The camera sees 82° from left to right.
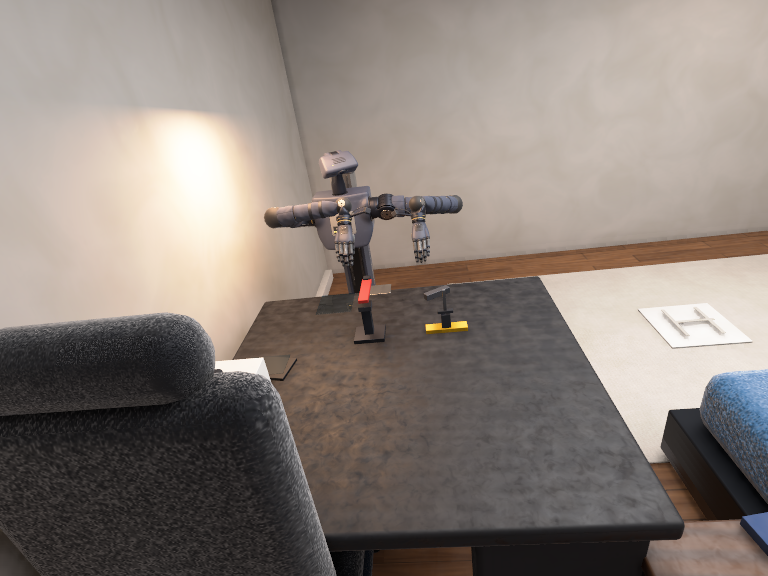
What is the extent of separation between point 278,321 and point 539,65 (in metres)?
2.756

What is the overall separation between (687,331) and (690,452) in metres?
1.227

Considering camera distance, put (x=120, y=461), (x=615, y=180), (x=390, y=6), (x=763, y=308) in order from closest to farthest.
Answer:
(x=120, y=461) < (x=763, y=308) < (x=390, y=6) < (x=615, y=180)

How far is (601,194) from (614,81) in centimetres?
86.6

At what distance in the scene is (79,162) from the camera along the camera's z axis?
121.5 centimetres

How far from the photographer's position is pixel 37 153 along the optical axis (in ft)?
3.552

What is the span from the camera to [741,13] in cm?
304.4

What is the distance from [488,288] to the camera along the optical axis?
6.373 feet

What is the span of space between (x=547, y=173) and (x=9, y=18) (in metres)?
3.429

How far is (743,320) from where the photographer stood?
8.921 ft

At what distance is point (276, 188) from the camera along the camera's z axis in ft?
9.409

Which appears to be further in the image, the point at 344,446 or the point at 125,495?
the point at 344,446

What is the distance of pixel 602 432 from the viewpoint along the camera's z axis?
117.8 centimetres

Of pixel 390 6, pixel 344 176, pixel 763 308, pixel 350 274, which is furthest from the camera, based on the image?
pixel 390 6

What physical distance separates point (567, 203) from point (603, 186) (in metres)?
0.305

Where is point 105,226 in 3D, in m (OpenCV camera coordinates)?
(-0.821, -0.181, 1.291)

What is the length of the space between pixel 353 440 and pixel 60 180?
3.456ft

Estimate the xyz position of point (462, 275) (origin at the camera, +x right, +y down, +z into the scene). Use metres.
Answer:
(0.675, -0.108, 3.770)

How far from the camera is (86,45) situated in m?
1.283

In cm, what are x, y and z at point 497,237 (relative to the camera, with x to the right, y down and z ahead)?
(101.1, -45.0, 390.3)

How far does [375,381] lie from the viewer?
148.6 cm

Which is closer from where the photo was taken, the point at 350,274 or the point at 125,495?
the point at 125,495

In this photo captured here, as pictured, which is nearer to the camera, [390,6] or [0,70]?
[0,70]
